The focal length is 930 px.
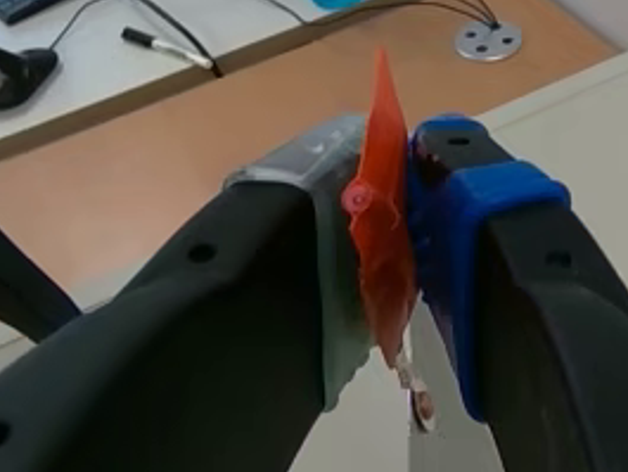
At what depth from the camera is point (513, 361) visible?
0.091m

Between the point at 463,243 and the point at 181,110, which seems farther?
the point at 181,110

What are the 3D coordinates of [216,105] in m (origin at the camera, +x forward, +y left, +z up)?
(0.989, 0.098, 0.136)

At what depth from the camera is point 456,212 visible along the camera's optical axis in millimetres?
103

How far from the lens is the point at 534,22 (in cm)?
98.6

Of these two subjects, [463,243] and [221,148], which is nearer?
[463,243]

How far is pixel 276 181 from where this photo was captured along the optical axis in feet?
0.357

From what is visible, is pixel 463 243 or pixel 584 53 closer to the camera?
pixel 463 243

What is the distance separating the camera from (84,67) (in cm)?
106.8

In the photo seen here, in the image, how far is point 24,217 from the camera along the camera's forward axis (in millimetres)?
925

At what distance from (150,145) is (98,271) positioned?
163mm

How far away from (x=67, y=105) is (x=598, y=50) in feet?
1.832

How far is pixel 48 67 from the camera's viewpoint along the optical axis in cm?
106.5

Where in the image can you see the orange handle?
[382,188]

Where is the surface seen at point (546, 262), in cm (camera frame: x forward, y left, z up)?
(9.0, -2.3, -0.3)

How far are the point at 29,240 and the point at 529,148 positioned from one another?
52.6cm

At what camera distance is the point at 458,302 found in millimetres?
106

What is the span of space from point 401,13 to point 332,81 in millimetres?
136
